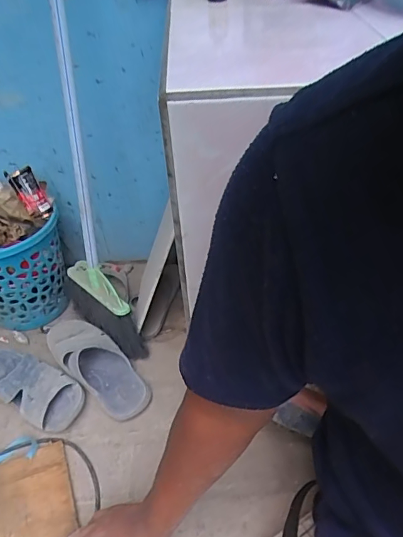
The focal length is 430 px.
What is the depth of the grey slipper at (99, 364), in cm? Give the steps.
Edges: (56, 323), (143, 411)
Real span across the view ≈ 24.4 cm
Span in the image = sqrt((143 - 56)^2 + (411 - 323)^2) = 124 px
Distance = focal length * real span / span in the image = 430 * 24.4 / 124 = 84.6 cm
